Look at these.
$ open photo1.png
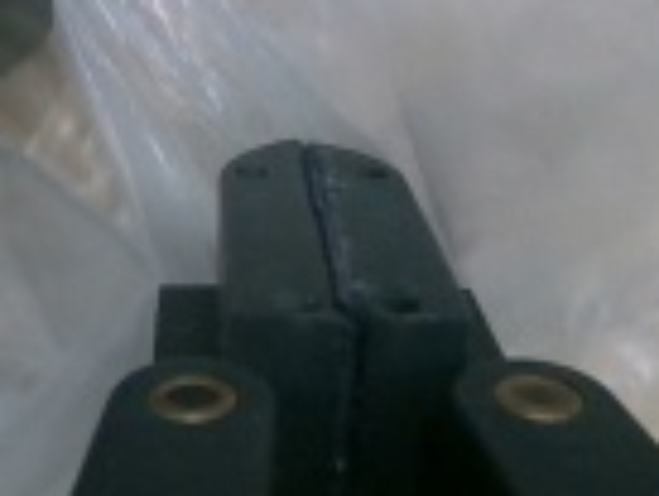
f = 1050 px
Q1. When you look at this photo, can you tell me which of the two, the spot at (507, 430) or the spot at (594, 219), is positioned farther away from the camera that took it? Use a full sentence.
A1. When the spot at (507, 430) and the spot at (594, 219) are compared by camera distance, the farther is the spot at (594, 219).

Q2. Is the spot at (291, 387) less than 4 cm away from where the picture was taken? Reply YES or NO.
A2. NO

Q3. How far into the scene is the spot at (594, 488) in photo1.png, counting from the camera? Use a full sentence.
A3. The photo places the spot at (594, 488) in photo1.png at a depth of 6.6 cm.

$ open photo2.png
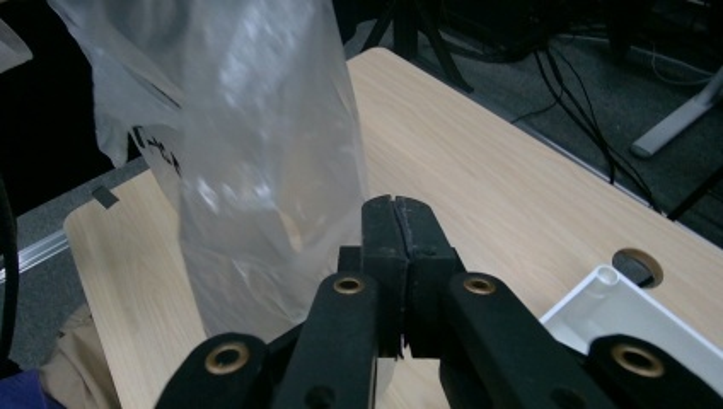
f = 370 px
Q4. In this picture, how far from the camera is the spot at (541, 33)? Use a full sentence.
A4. The distance from the camera to the spot at (541, 33) is 171.2 cm.

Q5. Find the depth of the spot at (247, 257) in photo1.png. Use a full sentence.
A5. The range from the camera to the spot at (247, 257) in photo1.png is 8.4 cm.

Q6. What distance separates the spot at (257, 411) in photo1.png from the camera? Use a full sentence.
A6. The camera sees the spot at (257, 411) in photo1.png at a depth of 7.2 cm.

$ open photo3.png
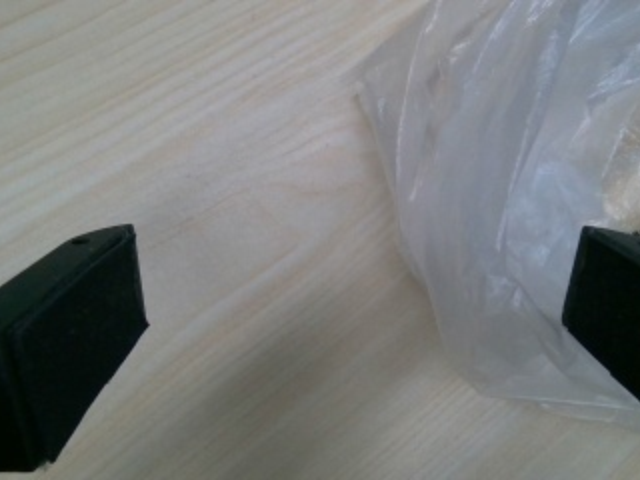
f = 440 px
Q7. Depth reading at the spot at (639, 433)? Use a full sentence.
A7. The estimated depth of the spot at (639, 433) from the camera is 14.7 cm.

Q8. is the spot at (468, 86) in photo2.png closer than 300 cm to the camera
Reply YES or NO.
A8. YES

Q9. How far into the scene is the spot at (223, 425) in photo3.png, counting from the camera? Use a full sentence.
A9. The camera sees the spot at (223, 425) in photo3.png at a depth of 14.0 cm.

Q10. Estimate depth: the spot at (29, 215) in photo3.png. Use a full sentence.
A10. Seen from the camera, the spot at (29, 215) in photo3.png lies at a depth of 15.1 cm.

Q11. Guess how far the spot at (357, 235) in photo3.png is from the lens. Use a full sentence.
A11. The z-distance from the camera to the spot at (357, 235) in photo3.png is 15.7 cm.

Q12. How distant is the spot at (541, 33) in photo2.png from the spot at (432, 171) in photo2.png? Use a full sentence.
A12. The Euclidean distance from the spot at (432, 171) in photo2.png to the spot at (541, 33) in photo2.png measures 160.0 cm.

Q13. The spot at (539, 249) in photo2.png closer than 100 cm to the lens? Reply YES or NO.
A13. YES

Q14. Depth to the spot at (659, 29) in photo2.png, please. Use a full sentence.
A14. The photo places the spot at (659, 29) in photo2.png at a depth of 167.0 cm.

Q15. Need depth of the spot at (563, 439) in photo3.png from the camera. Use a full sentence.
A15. The spot at (563, 439) in photo3.png has a depth from the camera of 14.6 cm.

